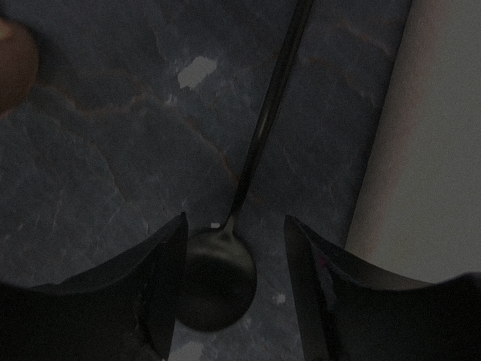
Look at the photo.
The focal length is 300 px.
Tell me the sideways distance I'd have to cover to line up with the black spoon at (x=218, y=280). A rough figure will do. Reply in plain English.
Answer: From here, 1 centimeter left.
